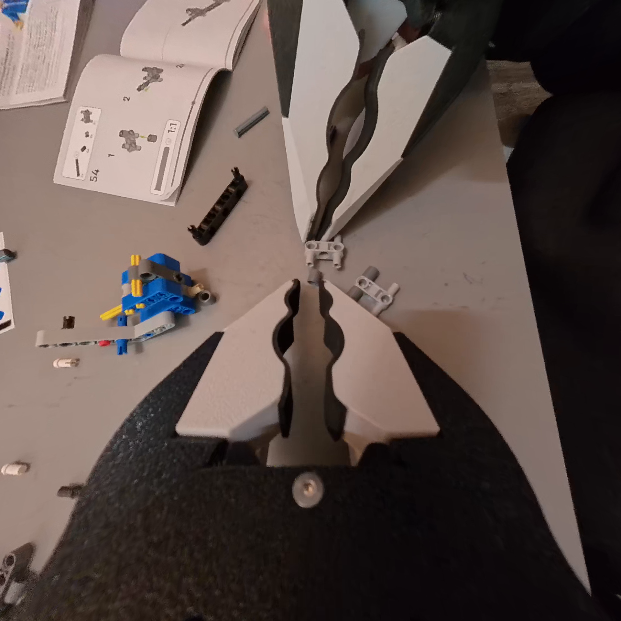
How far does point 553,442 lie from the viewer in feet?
0.427

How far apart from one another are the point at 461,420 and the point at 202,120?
256 millimetres

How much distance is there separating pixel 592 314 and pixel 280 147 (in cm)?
21.7

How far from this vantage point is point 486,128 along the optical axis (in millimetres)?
181

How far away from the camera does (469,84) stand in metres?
0.192

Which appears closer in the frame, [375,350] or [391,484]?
[391,484]

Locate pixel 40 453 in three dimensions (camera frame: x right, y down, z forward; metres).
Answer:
(-0.154, 0.082, 0.149)

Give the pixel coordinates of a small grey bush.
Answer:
[314,277]

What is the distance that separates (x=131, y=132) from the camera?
0.192 meters

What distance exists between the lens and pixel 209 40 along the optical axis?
0.216 meters

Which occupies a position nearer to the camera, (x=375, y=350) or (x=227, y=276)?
(x=375, y=350)

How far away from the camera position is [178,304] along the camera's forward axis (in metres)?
0.148

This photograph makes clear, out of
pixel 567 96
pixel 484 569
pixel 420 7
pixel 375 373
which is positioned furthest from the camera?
pixel 567 96

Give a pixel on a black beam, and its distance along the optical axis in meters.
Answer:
(220, 206), 0.174 meters

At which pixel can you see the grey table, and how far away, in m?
(437, 235), 0.164 m

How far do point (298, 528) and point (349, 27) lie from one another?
0.526ft

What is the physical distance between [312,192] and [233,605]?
0.145 metres

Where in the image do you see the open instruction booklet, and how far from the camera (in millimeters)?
(134,124), 192 millimeters

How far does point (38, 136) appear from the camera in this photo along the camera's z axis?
8.41 inches

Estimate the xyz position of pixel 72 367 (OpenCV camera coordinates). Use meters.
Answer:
(-0.147, 0.035, 0.161)

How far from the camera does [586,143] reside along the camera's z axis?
176 mm

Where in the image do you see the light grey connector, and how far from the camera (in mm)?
(324, 251), 159 mm
